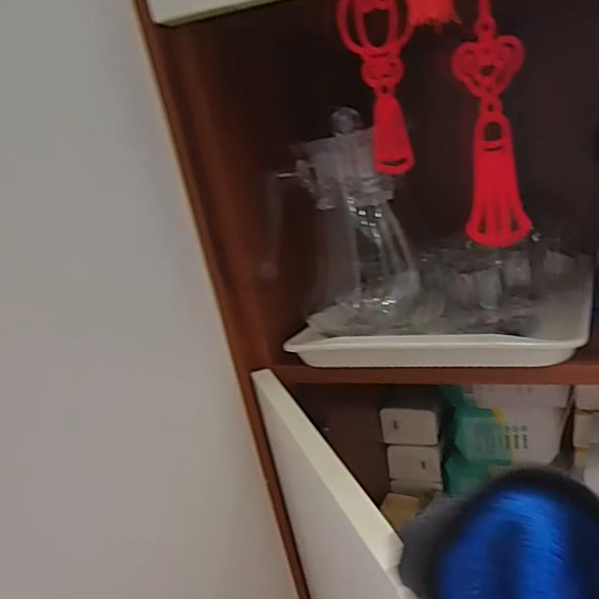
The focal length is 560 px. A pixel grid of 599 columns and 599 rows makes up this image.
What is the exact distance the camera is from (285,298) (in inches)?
24.00

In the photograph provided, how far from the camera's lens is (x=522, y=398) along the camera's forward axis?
28.95 inches

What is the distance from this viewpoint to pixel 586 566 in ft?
0.571

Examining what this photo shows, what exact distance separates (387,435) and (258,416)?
32.0cm

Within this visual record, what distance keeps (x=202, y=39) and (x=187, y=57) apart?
1.9 centimetres

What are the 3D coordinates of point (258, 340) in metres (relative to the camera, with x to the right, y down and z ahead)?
(-0.036, 0.049, 0.603)

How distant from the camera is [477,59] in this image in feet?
1.387

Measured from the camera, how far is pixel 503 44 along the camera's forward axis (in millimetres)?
409

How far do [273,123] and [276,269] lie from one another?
0.132m

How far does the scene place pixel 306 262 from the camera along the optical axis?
0.602 metres

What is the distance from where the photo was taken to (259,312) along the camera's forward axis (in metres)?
0.604

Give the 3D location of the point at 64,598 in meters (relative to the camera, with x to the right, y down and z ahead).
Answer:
(-0.184, 0.242, 0.451)

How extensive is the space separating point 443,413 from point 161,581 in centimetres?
45.2

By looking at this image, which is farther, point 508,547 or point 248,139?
point 248,139

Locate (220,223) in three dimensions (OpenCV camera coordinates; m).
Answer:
(-0.066, -0.062, 0.587)

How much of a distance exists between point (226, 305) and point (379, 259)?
0.159 m

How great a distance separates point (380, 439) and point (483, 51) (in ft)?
1.959

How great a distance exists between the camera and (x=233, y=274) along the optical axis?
595 mm

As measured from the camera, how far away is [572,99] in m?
0.681
